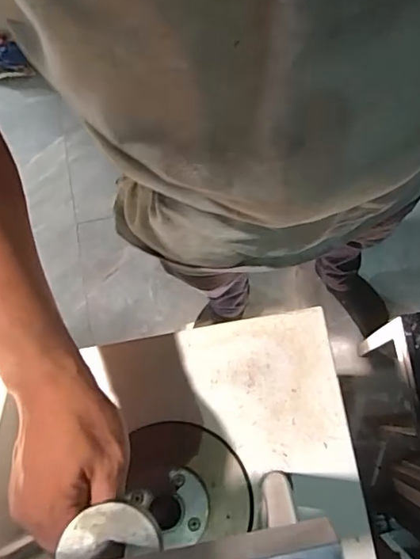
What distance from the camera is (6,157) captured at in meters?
0.374

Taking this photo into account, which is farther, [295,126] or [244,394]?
[244,394]

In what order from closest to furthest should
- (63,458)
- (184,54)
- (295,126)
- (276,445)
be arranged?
(184,54) → (295,126) → (63,458) → (276,445)

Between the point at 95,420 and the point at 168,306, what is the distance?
96.7cm

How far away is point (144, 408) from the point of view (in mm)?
447

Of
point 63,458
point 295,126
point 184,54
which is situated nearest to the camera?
point 184,54

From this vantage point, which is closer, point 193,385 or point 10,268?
point 10,268

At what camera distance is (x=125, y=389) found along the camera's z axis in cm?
45.0

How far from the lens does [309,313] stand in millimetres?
457

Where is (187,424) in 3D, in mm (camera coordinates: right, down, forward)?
(-16, 123, 442)

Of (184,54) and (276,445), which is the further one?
(276,445)

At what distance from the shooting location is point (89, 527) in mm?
291

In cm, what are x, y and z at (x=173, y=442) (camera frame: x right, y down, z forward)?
(-2.7, 13.6, 43.7)

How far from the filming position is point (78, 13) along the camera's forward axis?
190 millimetres

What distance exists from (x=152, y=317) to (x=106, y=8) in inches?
44.57

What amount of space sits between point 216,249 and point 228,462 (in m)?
0.192

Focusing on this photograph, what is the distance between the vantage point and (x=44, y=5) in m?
0.186

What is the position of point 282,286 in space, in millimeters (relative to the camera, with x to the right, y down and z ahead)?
(195, 17, 1321)

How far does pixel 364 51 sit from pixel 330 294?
3.617ft

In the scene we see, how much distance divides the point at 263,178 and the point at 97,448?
0.193 m

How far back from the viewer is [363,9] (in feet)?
0.636

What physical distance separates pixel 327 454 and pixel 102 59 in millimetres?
344

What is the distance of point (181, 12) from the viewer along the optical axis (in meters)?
0.192
